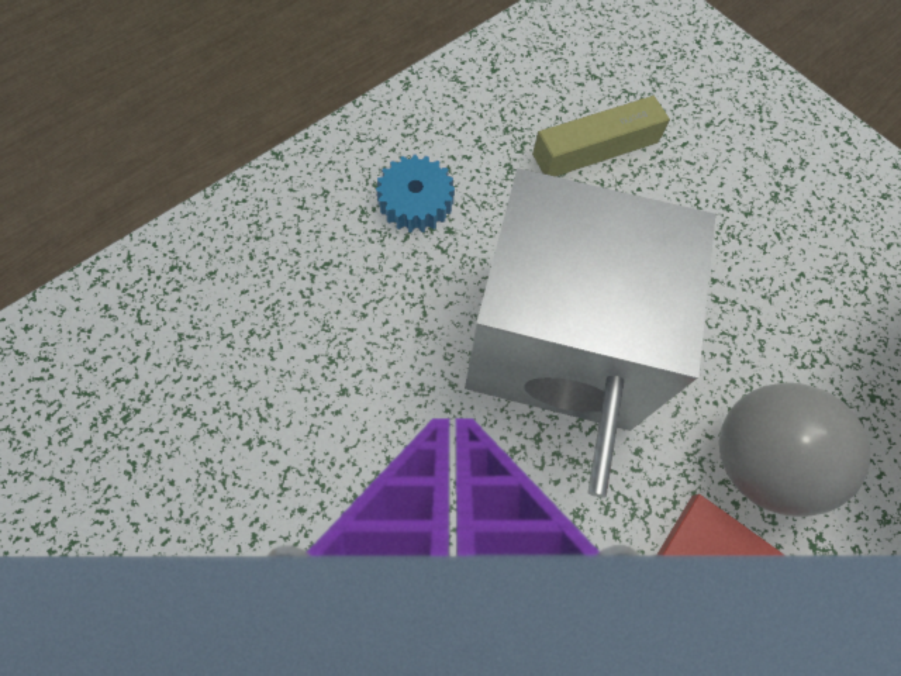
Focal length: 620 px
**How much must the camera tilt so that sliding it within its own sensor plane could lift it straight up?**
68 deg

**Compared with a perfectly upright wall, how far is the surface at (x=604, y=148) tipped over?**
1 deg

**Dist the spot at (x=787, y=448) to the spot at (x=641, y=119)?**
19.4 cm

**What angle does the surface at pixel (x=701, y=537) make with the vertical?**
90 deg

